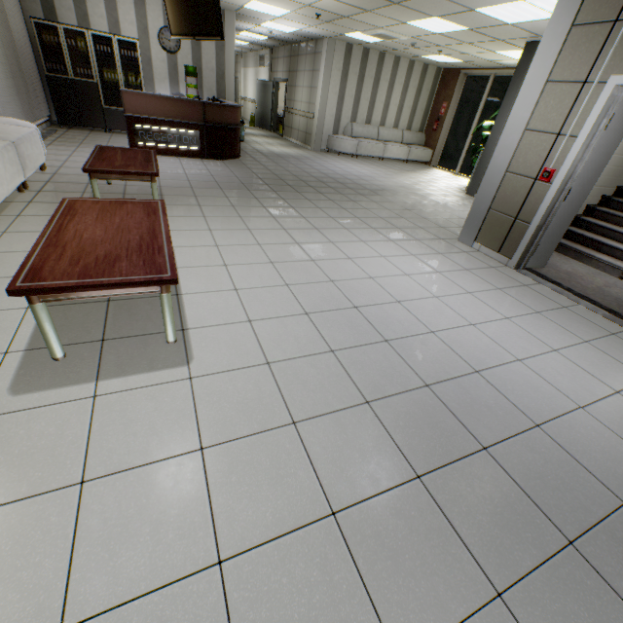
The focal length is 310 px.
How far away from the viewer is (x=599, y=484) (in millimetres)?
1726

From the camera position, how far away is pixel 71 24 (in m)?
7.75

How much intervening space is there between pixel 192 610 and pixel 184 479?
48 centimetres

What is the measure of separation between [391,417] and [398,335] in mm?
886

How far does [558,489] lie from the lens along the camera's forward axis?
5.47 ft

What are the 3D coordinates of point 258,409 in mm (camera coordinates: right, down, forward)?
(-310, 571, 1817)

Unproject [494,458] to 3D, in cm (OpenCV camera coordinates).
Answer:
(104, 83, 177)

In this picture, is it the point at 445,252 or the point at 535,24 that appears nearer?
the point at 445,252

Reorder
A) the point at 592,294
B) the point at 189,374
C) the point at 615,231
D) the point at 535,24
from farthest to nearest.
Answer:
1. the point at 535,24
2. the point at 615,231
3. the point at 592,294
4. the point at 189,374

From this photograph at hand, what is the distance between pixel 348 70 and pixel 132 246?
1195 centimetres

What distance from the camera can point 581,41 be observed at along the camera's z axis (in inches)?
133

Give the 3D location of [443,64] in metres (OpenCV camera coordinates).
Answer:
(4.75, -8.88, 11.21)

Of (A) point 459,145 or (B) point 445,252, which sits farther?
(A) point 459,145

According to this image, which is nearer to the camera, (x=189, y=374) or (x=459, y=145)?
(x=189, y=374)

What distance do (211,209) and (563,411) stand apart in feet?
15.1

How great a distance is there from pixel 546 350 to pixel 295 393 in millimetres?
2328

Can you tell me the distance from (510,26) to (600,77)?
4370 millimetres

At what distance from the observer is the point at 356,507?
4.74 feet

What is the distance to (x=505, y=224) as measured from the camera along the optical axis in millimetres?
4348

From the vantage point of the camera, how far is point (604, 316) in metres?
3.49

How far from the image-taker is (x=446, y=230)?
5469mm

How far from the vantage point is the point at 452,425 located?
6.29ft

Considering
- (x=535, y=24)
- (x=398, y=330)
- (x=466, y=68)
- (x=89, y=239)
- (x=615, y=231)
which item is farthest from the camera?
(x=466, y=68)
